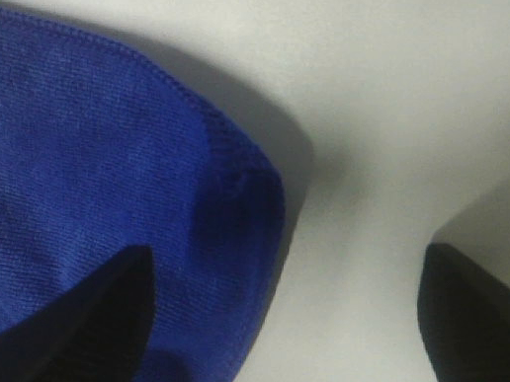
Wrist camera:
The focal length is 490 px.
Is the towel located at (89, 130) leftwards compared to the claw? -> Yes.
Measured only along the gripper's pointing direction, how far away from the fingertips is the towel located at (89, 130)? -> Approx. 3.3 centimeters.
